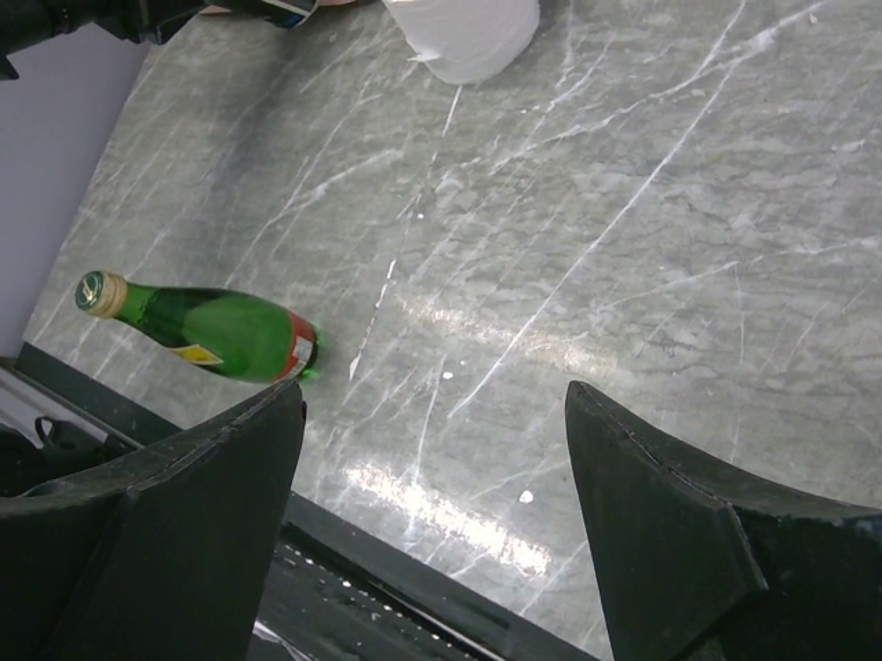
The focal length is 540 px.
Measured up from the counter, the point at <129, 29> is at 13.4 centimeters.
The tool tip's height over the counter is 24.2 centimeters.
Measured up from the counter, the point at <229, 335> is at 9.8 centimeters.
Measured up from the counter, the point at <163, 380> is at 0.0 centimeters.
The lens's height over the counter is 37.5 centimeters.
